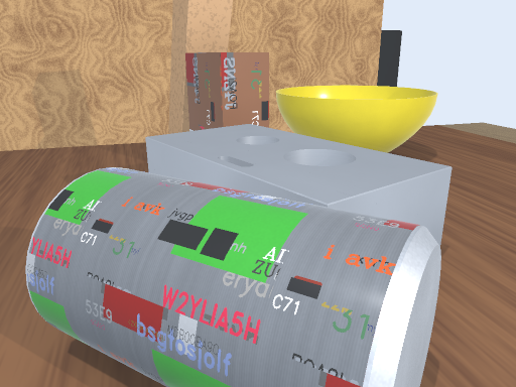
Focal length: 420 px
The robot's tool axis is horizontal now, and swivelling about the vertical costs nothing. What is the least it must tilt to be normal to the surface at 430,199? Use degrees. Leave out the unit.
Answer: 0
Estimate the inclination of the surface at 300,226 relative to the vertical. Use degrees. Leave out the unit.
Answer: 77
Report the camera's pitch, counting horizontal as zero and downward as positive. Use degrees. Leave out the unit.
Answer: 19
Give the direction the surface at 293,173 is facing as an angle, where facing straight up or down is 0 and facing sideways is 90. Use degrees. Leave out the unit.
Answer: 0
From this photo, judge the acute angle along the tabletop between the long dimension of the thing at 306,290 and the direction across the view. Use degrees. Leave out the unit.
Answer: 32
